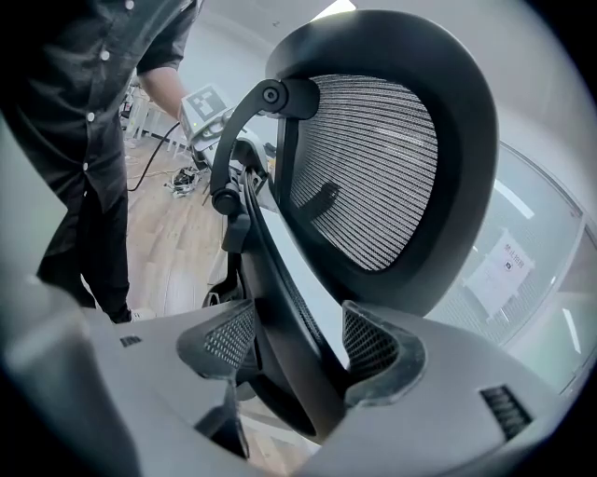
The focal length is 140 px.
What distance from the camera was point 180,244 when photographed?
0.937 metres

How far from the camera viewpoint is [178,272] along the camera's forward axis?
0.792 m

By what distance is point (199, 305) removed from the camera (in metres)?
0.746

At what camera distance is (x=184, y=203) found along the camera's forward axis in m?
1.239

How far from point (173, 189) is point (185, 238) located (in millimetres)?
727

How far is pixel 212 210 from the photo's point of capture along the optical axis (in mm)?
1463

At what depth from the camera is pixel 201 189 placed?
1.576 metres

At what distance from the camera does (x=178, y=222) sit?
1.052 metres

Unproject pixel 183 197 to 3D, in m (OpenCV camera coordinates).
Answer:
(-1.296, -0.433, 1.277)

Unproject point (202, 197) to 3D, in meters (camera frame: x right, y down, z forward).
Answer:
(-1.196, -0.492, 1.506)

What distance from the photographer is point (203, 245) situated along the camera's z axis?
1.085 m

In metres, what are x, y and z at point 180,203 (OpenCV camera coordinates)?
(-1.255, -0.350, 1.203)

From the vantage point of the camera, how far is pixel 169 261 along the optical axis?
792mm
